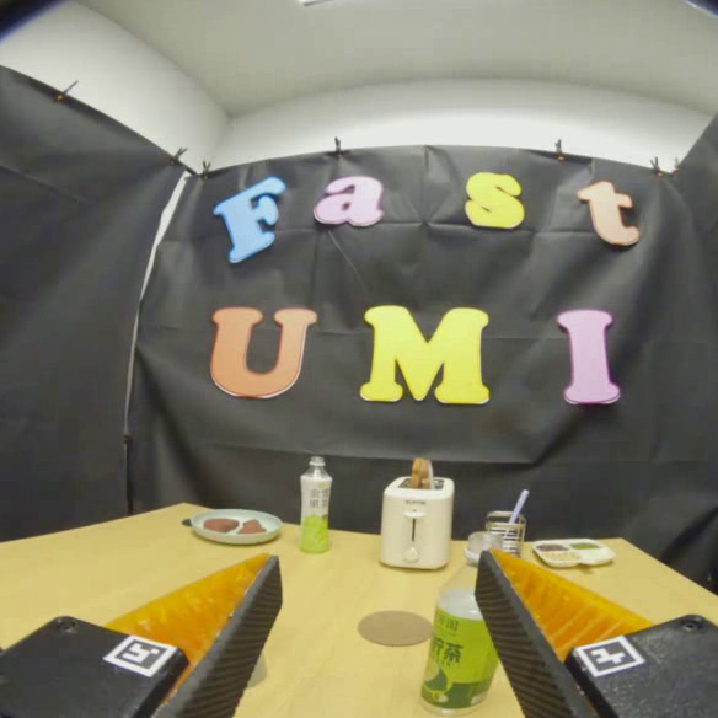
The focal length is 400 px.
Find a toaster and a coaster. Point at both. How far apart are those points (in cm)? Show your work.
Toaster: at (414, 520), depth ≈ 64.6 cm
Coaster: at (396, 628), depth ≈ 41.5 cm
Offset in the image plane ≈ 9.9 cm
Depth offset = 64.6 − 41.5 = 23.1 cm
Straight-line distance = √(offset in the image plane² + depth offset²) = √(9.9² + 23.1²) = 25.1 cm
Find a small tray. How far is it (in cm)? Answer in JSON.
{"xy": [574, 553], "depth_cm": 63.7}
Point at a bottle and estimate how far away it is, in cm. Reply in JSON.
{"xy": [459, 650], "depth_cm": 22.4}
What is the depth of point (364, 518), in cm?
94.3
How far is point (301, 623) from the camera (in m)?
0.415
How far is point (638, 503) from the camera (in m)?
0.834
